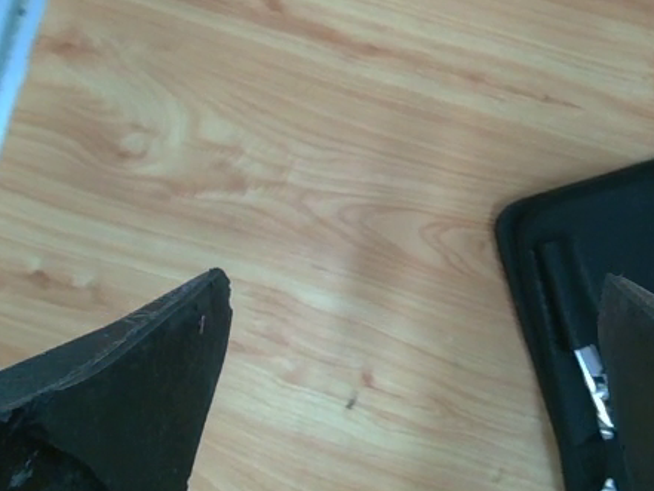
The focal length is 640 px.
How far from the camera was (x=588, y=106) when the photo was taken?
1.006 ft

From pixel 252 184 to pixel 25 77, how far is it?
0.131m

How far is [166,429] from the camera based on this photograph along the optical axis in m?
0.117

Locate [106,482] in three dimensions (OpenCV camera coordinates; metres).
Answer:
(-0.030, 0.033, 0.096)

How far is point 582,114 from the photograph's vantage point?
0.307 meters

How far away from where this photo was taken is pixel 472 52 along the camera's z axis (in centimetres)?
31.5

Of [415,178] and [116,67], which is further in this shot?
[116,67]

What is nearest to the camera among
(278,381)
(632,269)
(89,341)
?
(89,341)

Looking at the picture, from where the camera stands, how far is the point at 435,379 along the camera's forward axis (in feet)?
1.057

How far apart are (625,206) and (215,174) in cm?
20.6

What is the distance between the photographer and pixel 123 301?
345 millimetres

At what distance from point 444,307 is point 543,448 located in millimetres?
87

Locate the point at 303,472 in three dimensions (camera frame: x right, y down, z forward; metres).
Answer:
(-0.010, 0.114, 0.334)

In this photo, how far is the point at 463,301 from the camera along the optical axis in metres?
0.319

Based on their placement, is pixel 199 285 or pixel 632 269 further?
pixel 632 269

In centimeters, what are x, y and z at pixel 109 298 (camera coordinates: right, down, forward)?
(-10.9, 2.7, 34.6)

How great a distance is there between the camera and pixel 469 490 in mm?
321

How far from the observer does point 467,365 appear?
0.320 meters

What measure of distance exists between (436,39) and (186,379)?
0.803 ft

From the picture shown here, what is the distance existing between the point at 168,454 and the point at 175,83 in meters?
0.254

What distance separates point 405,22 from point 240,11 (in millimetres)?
85

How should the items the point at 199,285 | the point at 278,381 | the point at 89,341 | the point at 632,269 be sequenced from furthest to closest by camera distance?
the point at 278,381 > the point at 632,269 > the point at 199,285 > the point at 89,341

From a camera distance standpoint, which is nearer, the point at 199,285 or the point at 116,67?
the point at 199,285
